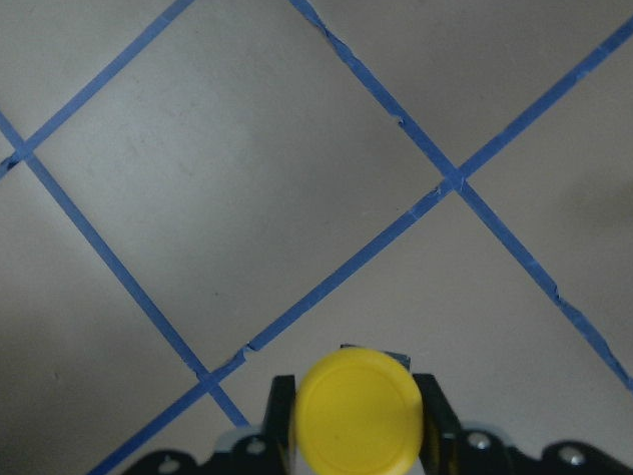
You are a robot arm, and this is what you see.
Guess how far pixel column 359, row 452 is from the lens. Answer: The z-distance from the camera to pixel column 359, row 452 is 5.4 in.
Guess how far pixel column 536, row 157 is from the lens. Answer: The z-distance from the camera to pixel column 536, row 157 is 13.0 in.
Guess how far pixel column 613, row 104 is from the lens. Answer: The z-distance from the camera to pixel column 613, row 104 is 12.7 in.
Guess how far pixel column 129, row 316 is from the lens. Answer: The z-distance from the camera to pixel column 129, row 316 is 14.4 in.
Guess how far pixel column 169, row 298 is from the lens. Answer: The z-distance from the camera to pixel column 169, row 298 is 14.2 in.
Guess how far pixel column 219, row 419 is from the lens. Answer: The z-distance from the camera to pixel column 219, row 419 is 14.0 in.
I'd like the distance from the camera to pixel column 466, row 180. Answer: From the look of it, pixel column 466, row 180 is 13.2 in from the camera.
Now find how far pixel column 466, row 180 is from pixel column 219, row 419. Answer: Measured point to point, pixel column 219, row 419 and pixel column 466, row 180 are 10.1 in apart.
